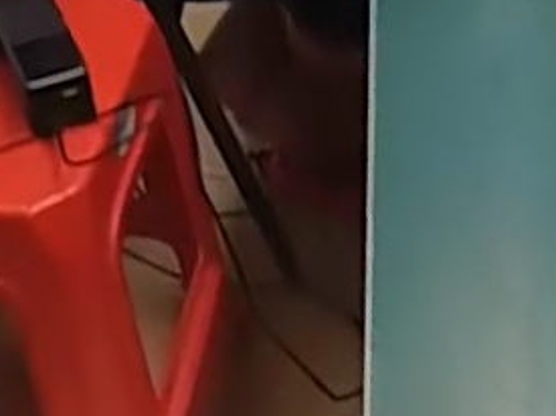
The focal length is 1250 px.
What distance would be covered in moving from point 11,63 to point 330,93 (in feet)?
2.13

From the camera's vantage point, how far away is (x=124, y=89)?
1124mm

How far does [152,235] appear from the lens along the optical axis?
1.43m

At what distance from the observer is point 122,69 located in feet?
3.69

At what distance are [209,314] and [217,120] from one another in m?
0.43

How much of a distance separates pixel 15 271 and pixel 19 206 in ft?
0.21

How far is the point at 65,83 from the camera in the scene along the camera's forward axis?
0.96 m

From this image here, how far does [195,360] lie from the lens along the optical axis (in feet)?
4.21

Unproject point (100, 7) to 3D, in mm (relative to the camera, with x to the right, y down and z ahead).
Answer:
(-158, -178, 1106)

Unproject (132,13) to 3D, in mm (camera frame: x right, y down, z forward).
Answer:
(-128, -172, 1101)

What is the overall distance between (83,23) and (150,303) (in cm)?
48.2

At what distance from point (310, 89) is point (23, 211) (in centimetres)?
72.0

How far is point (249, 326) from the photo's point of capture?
1.31 m

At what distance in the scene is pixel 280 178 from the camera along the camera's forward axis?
1723mm

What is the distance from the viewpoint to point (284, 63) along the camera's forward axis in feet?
5.11

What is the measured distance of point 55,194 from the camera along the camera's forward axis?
92.9cm

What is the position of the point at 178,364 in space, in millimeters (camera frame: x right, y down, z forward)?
(-103, 163, 1291)
